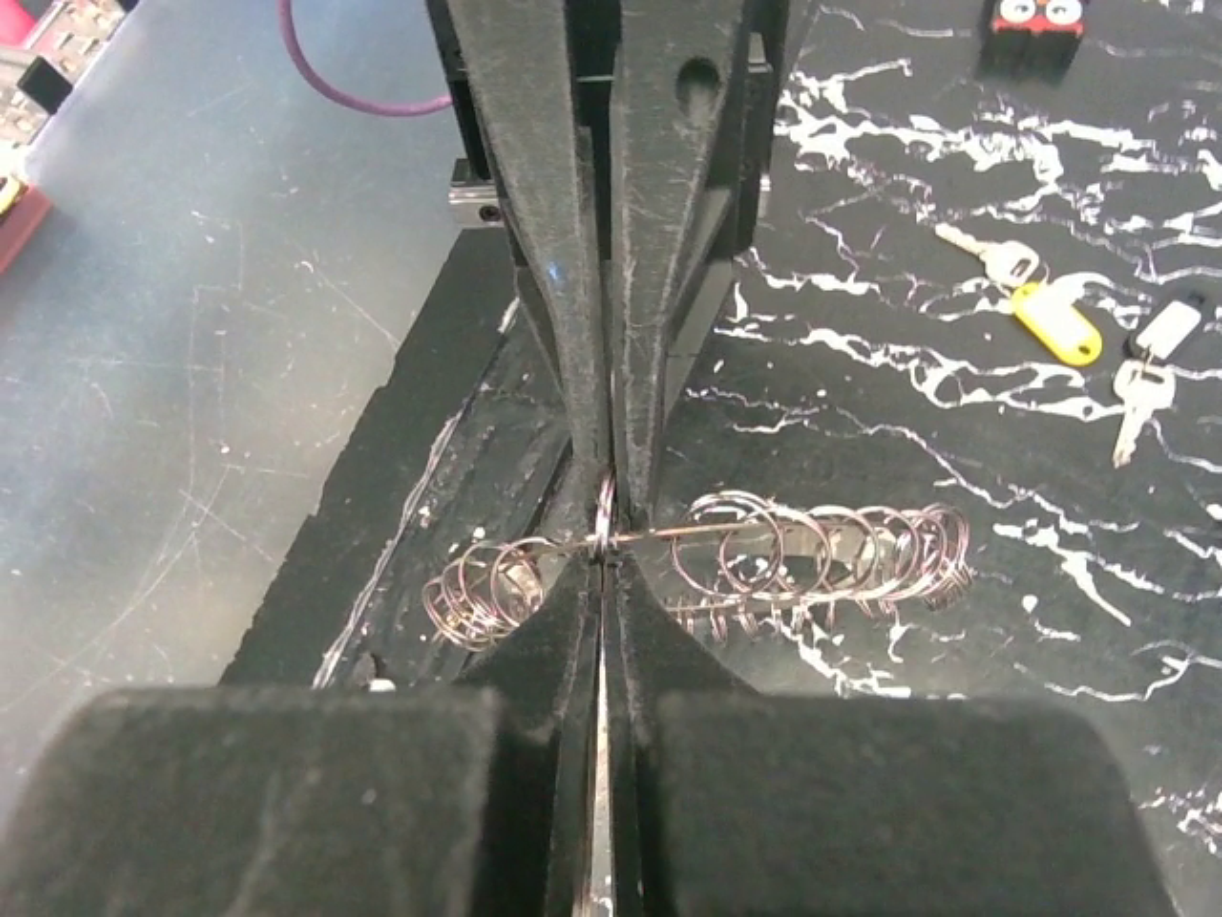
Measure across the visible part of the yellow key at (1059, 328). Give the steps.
Physical size ≈ 4.6 cm
Endpoints: (1037, 283), (1077, 365)
Size in pixels = √((1077 − 1037)² + (365 − 283)²) = 91 px
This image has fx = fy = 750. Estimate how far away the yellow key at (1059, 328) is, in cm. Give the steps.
Depth = focal length × physical size / size in pixels = 750 × 4.6 / 91 = 37.9 cm
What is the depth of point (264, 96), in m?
0.533
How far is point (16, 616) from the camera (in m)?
0.421
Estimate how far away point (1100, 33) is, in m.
0.417
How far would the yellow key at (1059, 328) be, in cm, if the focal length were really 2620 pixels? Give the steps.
Depth = focal length × physical size / size in pixels = 2620 × 4.6 / 91 = 132.4 cm
